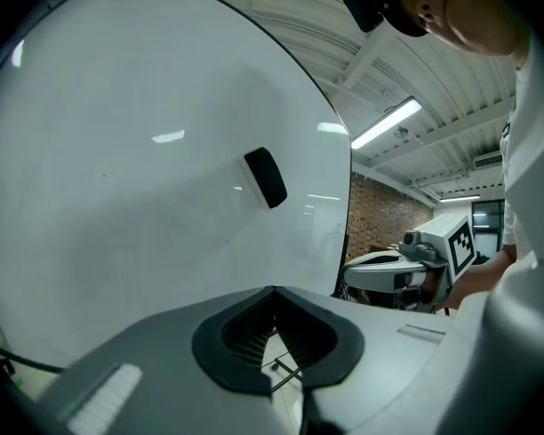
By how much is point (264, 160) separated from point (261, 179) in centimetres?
3.9

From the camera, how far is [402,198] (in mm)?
3587

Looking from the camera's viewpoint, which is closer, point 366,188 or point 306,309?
point 306,309

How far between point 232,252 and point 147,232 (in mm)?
144

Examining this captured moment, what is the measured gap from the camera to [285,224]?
35.0 cm

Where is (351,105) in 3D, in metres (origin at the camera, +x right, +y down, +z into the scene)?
(1.182, -1.686, 1.608)

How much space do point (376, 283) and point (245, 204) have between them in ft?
0.784

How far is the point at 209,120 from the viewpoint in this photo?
20.4 cm

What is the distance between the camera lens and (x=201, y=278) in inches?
8.24

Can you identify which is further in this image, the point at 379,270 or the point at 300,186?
the point at 300,186

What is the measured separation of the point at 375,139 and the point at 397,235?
2.932 metres

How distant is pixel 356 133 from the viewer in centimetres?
219.0

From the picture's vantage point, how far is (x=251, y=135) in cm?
26.5

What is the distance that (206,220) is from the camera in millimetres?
216

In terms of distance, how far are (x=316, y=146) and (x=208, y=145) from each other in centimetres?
37.4

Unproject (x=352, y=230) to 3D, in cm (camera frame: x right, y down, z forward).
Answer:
(191.5, 29.1, 304.0)

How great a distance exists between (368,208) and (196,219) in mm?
3996

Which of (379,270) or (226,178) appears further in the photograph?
(226,178)

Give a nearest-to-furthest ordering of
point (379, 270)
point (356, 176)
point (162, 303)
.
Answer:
1. point (379, 270)
2. point (162, 303)
3. point (356, 176)

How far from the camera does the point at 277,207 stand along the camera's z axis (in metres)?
0.326

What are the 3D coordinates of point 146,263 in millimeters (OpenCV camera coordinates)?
(-176, 63, 153)

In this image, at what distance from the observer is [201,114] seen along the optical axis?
0.632ft

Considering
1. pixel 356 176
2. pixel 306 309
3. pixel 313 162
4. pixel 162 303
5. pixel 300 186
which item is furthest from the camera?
pixel 356 176
